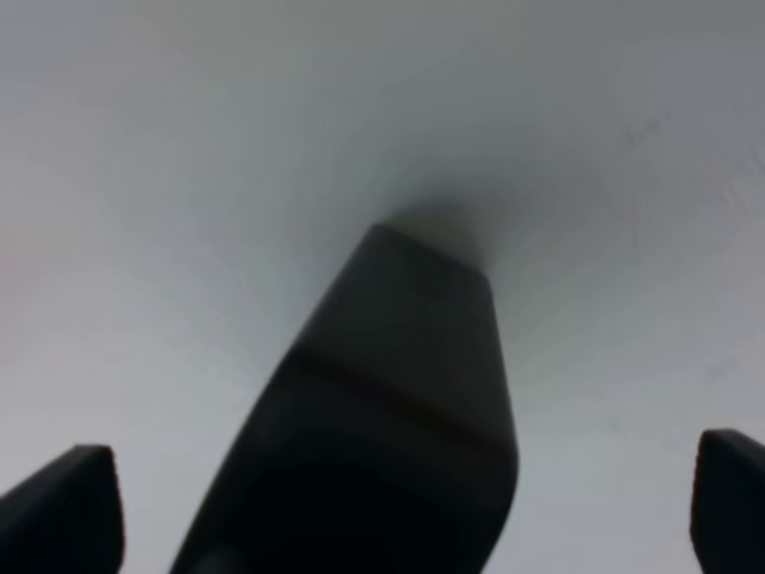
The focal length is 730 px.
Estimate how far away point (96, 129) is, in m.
0.184
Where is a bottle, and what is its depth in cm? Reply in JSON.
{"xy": [395, 395], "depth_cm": 9.2}
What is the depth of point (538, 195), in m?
0.181
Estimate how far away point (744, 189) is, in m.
0.178
